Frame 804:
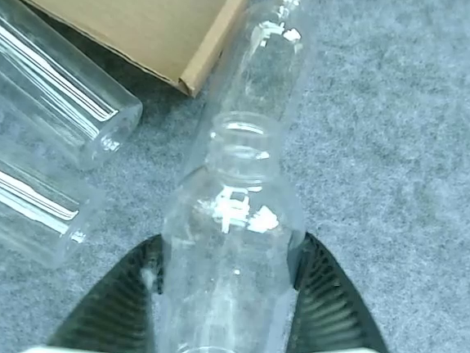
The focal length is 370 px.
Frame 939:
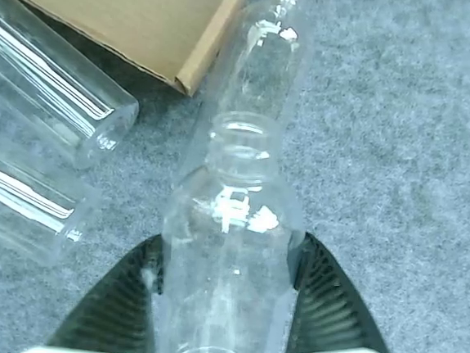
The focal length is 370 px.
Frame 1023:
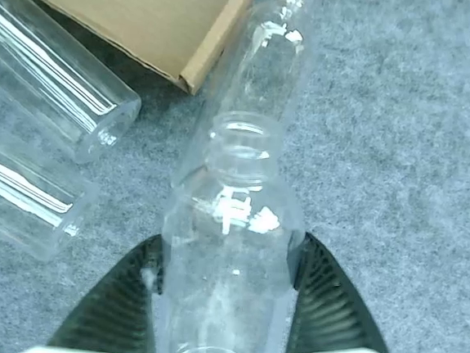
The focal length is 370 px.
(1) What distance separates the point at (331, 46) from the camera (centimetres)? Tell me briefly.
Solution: The point at (331, 46) appears at a camera distance of 19.3cm.
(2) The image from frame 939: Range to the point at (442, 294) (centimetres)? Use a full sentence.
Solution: The distance between the camera and the point at (442, 294) comes out to 20.4cm.
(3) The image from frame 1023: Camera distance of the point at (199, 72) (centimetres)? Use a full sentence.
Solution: The distance between the lens and the point at (199, 72) is 15.3cm.
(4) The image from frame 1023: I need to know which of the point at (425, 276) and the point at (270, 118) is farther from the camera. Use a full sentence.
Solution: Between the point at (425, 276) and the point at (270, 118), the object deeper in the scene is the point at (425, 276).
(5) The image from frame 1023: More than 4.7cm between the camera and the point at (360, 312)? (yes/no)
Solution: Yes.
